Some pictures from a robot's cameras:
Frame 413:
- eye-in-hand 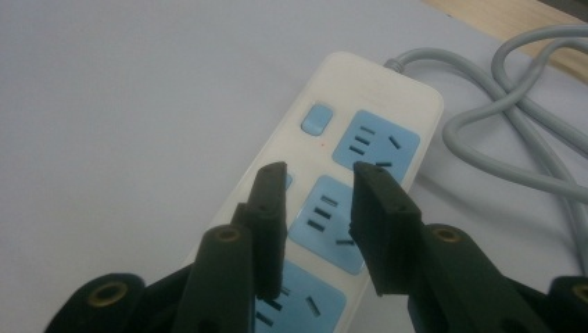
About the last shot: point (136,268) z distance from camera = 152 mm
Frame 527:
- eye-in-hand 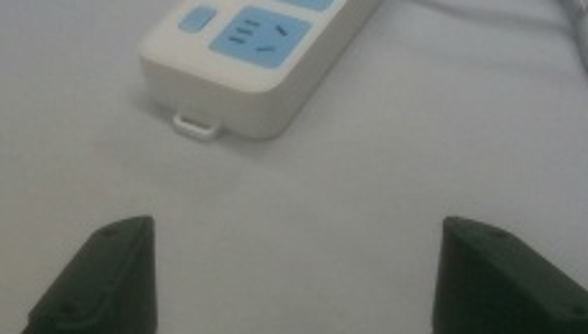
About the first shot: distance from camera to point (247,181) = 140 mm
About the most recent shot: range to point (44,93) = 270 mm
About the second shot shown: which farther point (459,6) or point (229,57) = point (459,6)
